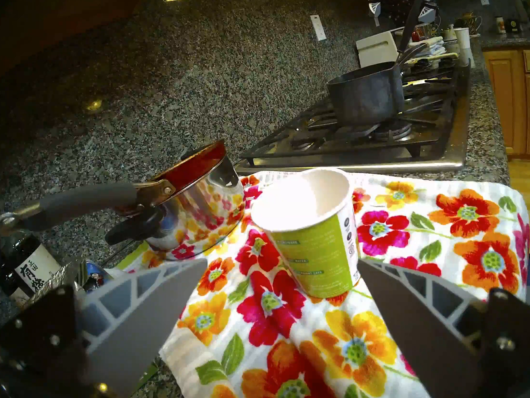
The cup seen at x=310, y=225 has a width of 0.067 metres.
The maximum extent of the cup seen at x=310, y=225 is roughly 0.114 metres.
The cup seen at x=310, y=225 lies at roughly 0.156 metres from the camera.
